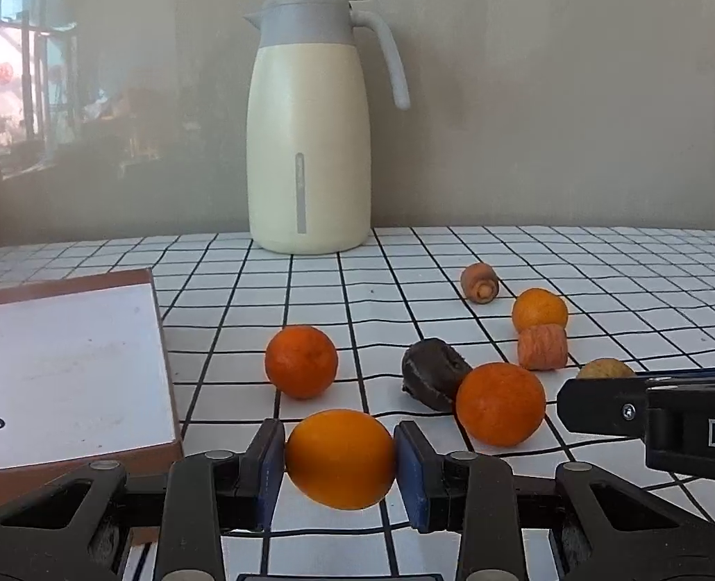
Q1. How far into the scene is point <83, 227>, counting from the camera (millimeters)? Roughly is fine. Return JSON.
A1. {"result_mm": 634}

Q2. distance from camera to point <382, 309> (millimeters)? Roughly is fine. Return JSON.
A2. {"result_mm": 401}

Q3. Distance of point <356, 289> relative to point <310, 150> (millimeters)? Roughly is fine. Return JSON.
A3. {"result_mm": 151}

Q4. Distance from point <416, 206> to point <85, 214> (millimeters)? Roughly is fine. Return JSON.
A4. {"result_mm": 442}

